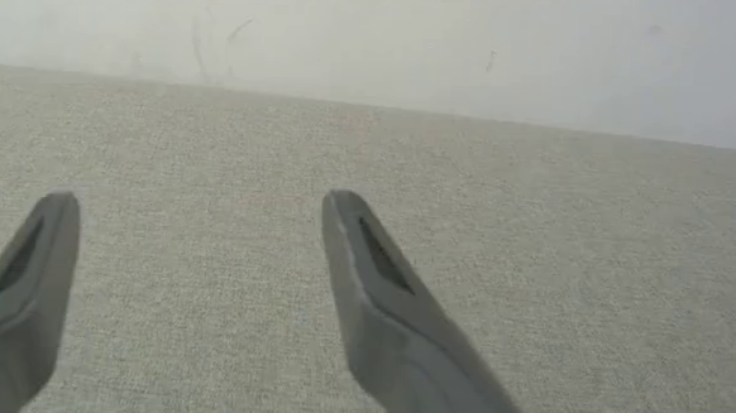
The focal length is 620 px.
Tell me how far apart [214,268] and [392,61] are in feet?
1.211

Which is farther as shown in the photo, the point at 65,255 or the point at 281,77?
the point at 281,77

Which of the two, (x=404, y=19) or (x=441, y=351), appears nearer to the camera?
(x=441, y=351)

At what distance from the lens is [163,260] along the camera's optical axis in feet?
0.884

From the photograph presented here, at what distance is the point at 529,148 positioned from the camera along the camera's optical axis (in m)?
0.431

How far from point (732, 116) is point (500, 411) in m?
0.672

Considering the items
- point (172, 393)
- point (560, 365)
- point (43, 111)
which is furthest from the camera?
point (43, 111)

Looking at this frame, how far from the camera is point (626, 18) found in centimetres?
58.3

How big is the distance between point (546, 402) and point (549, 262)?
0.086m

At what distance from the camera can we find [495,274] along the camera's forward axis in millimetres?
308

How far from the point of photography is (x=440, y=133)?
0.428m

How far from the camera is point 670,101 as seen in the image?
639 mm

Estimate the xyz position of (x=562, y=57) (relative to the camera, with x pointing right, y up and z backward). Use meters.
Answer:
(0.172, 0.136, -0.603)

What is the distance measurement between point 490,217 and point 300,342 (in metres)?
0.139

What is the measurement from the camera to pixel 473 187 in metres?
0.372

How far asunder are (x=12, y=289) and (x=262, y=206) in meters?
0.244

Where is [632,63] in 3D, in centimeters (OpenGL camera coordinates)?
(23.4, 13.1, -61.2)

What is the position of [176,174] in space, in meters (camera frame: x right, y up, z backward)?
(-0.103, 0.016, -0.329)

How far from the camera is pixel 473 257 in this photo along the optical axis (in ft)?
1.039

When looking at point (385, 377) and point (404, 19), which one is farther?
point (404, 19)

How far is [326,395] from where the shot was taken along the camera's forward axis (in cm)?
23.3

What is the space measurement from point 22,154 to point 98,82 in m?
0.119

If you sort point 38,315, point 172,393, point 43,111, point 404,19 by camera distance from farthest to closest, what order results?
point 404,19 > point 43,111 > point 172,393 > point 38,315
